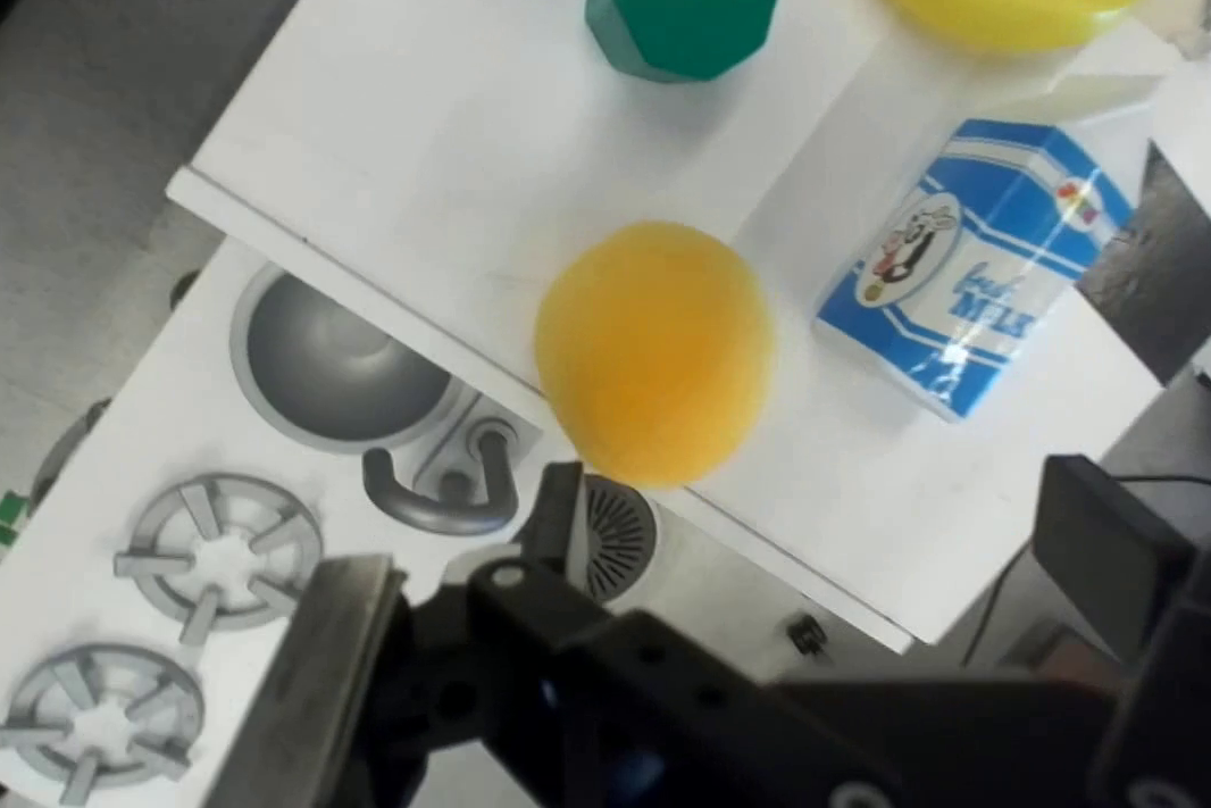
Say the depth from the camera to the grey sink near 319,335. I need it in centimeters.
63.0 centimeters
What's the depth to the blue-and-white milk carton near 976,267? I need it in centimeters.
22.1 centimeters
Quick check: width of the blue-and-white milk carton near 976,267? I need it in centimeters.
5.3 centimeters
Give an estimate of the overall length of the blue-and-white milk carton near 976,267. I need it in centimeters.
10.9 centimeters
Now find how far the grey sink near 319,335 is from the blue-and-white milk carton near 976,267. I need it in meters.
0.534 meters
